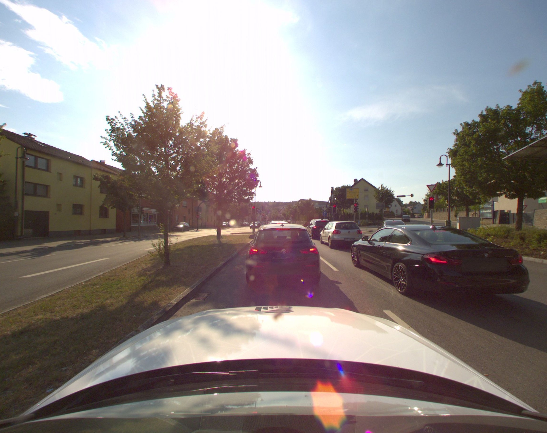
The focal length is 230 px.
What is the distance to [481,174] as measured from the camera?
12809mm

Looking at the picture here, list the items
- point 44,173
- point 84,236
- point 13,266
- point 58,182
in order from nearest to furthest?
point 13,266 < point 44,173 < point 58,182 < point 84,236

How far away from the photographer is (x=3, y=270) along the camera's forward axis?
296 inches

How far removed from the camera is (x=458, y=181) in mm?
15965

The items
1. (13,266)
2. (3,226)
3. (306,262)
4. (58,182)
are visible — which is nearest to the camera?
(306,262)

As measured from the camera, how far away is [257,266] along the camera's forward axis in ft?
16.2

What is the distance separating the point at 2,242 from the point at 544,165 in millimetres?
32810

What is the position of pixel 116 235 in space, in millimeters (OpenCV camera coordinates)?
(-17705, 2072, 25679)

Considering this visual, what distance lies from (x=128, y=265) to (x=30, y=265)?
162 inches

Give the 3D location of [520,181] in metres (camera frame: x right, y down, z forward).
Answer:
(13.66, -1.90, 12.90)

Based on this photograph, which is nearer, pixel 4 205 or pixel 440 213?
pixel 4 205

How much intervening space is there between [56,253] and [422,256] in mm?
15698

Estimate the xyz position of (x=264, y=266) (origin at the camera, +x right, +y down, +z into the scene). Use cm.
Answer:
(-20, 108, 499)

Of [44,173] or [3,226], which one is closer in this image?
[3,226]

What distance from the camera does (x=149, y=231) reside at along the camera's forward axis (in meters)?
34.4

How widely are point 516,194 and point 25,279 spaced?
22.6 meters

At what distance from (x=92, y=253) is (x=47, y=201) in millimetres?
13287

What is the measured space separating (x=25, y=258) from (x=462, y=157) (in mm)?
22840

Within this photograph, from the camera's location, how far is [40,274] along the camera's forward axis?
6.74 metres

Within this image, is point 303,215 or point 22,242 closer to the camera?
point 22,242

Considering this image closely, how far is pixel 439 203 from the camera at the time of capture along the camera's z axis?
65.3m

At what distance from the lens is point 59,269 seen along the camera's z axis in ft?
24.3

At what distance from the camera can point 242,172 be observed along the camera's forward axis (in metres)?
15.7
